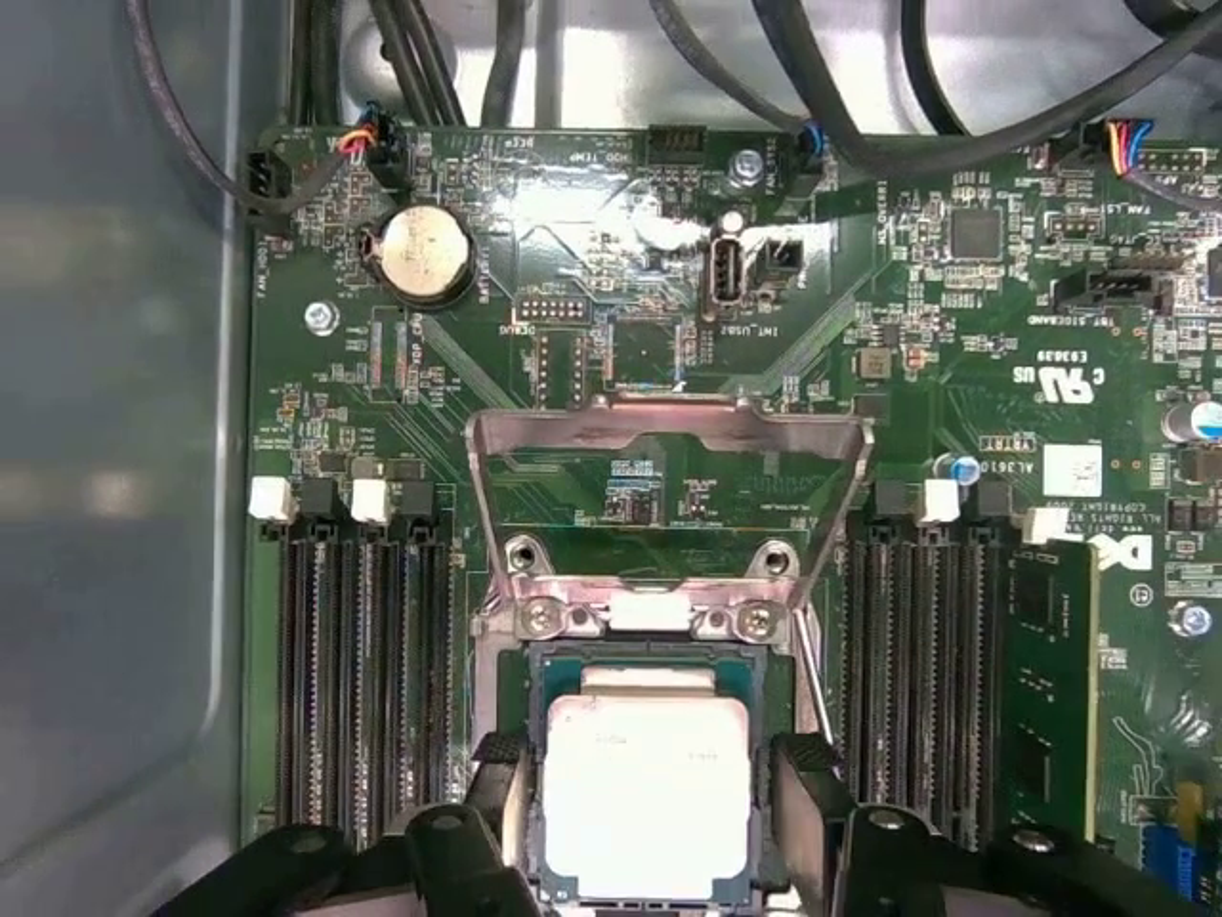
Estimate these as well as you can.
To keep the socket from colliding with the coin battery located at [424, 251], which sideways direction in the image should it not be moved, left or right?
left
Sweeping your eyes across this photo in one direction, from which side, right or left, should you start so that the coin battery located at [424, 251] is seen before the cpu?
left
